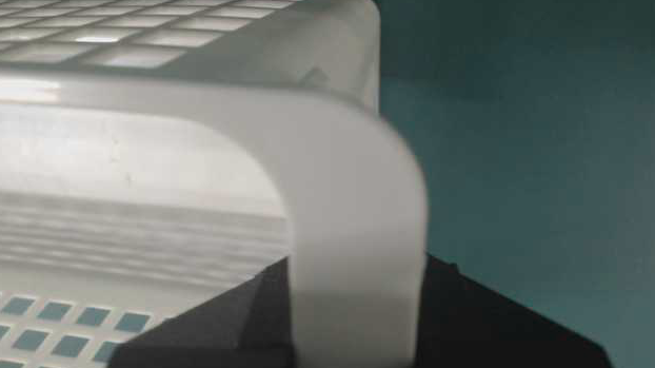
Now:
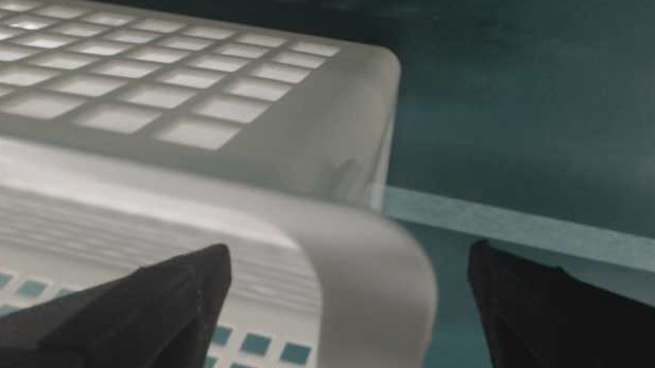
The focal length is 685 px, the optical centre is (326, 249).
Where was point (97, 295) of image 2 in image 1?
on the gripper
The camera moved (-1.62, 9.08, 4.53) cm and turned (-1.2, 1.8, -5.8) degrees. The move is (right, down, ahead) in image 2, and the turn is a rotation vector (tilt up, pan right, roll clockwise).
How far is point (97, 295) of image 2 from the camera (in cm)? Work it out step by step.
Same point in image 1: it moves with the camera, so can't triangulate
Estimated depth ≈ 10.9 cm
